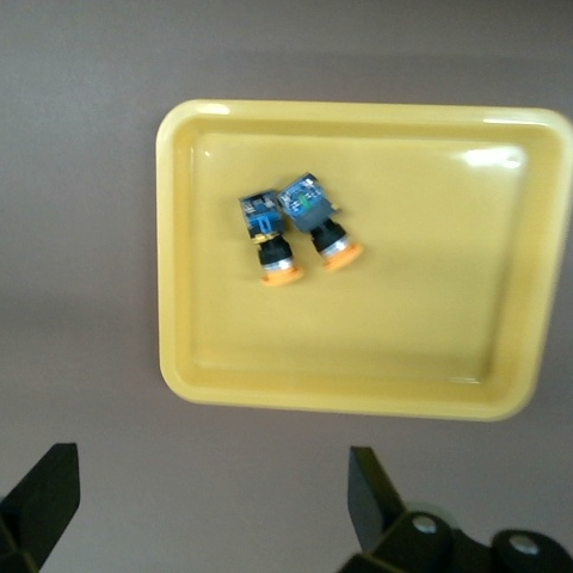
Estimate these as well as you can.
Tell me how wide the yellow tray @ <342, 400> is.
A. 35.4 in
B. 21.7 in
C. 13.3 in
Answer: C
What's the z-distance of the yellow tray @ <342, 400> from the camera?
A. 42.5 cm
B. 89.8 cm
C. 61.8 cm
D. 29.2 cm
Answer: A
